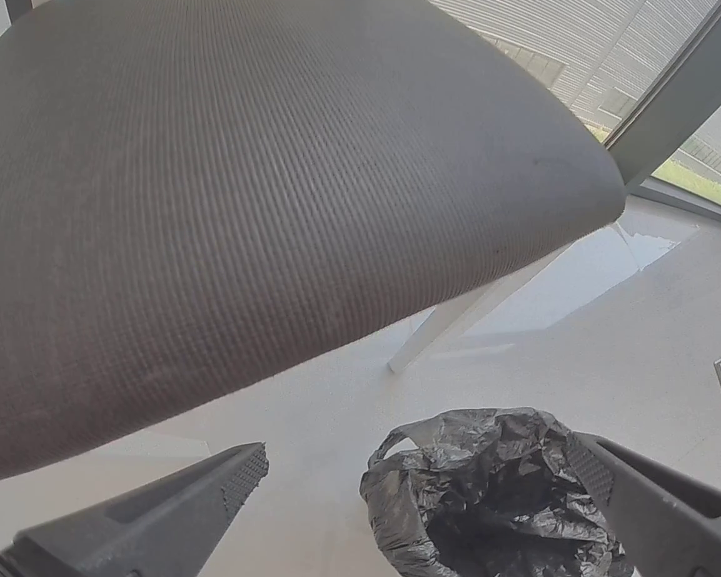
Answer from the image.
Camera-to-spot at (508, 67) range? I need it in millimetres. No need to be exact. -> 166 millimetres
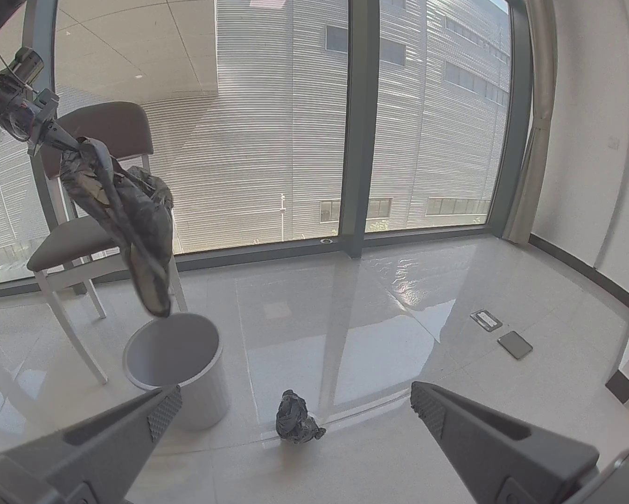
Camera-to-spot at (351, 98) range? I need it in millimetres. No need to be exact. -> 1117 millimetres
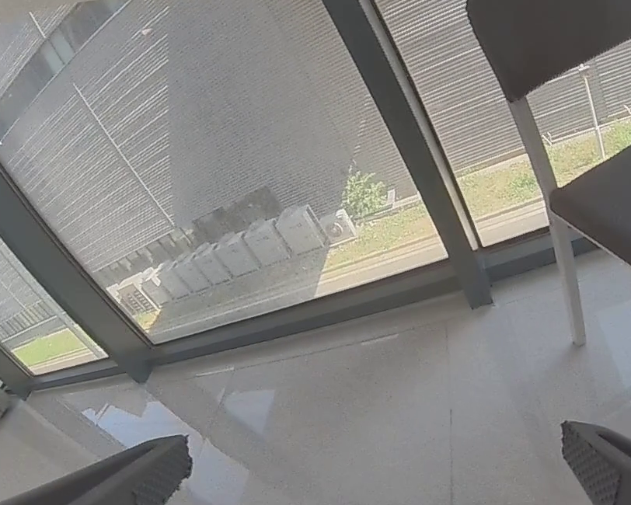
Camera-to-spot at (273, 183) range? I need it in millimetres. No need to be exact. -> 1137 millimetres
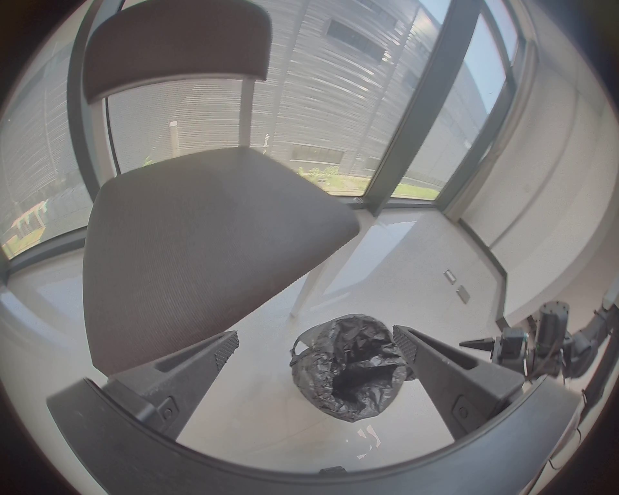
Camera-to-spot at (453, 194) range? I need it in millimetres. No need to be exact. -> 1673 millimetres
